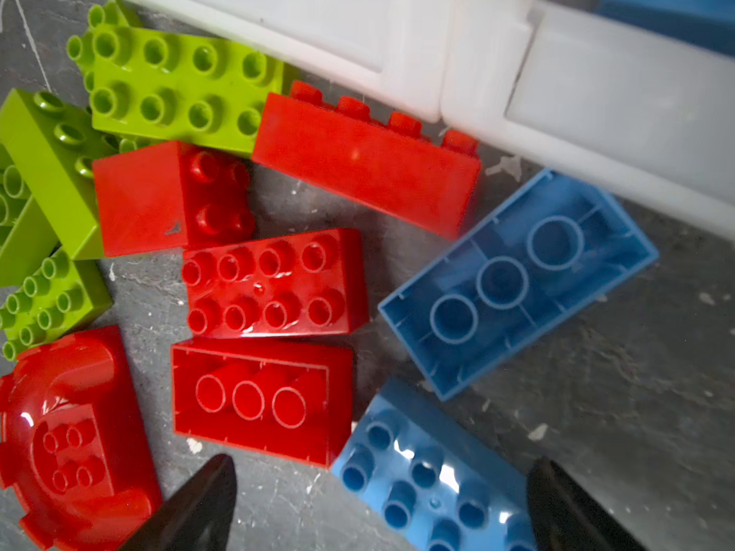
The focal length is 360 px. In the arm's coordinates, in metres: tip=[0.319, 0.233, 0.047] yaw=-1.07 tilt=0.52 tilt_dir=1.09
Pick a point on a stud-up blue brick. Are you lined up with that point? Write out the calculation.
Stud-up blue brick: pixel (436, 495)
Spot straight below the gripper: (397, 442)
Error right in the picture ≈ 0.012 m
Error up in the picture ≈ -0.014 m
Picture right, in the arm's axes = (cos(yaw), sin(yaw)) = (cos(-1.07), sin(-1.07)) = (0.480, -0.877)
Picture up, in the arm's axes = (-sin(yaw), cos(yaw)) = (0.877, 0.480)
Move = error right × picture right + error up × picture up = 0.012 × (0.480, -0.877) + (-0.014) × (0.877, 0.480) = (-0.007, -0.017) m
Target = tip + move = (0.319, 0.233) + (-0.007, -0.017) = (0.312, 0.216) m
Length of the move = √((-0.007)² + (-0.017)²) = 0.018 m
Lined up (within 0.02 m)? 0.018 < 0.02, so yes
